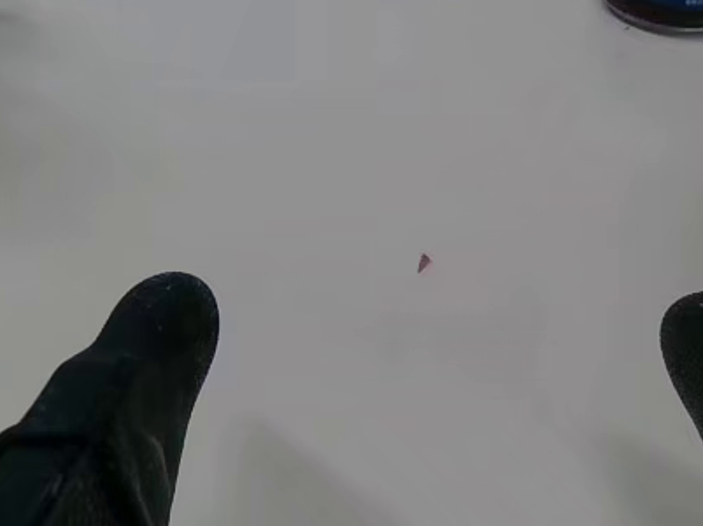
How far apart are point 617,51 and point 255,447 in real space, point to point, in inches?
8.0 inches
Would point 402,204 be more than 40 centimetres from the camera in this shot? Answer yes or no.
No
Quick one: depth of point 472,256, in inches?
7.4 inches
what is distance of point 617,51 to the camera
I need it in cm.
26.0 centimetres
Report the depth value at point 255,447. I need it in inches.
5.9 inches
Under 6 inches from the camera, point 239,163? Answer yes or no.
No
